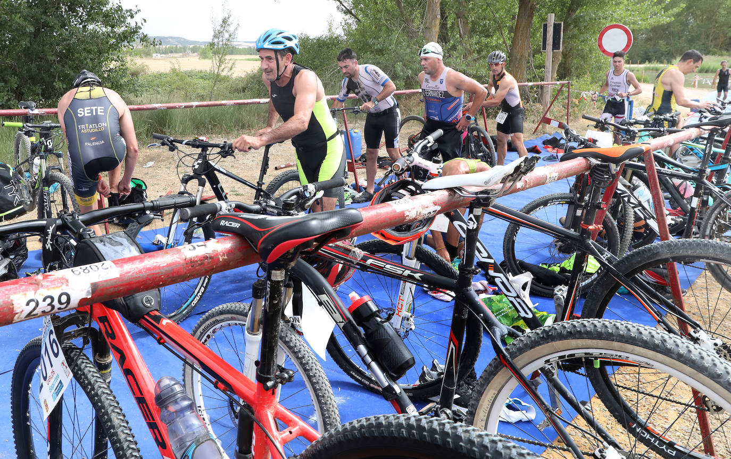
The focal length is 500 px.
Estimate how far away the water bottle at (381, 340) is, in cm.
180.2
